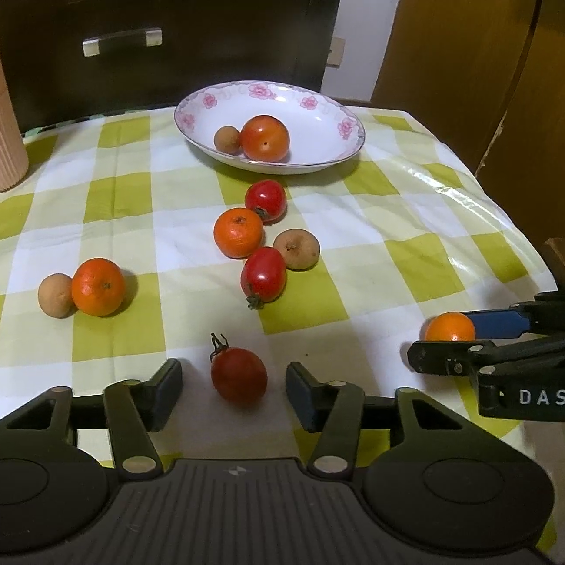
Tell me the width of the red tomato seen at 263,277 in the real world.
~2.9 centimeters
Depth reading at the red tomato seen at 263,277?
~18.7 centimeters
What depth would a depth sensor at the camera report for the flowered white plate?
~30.9 centimeters
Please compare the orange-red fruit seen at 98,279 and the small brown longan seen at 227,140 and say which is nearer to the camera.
The orange-red fruit
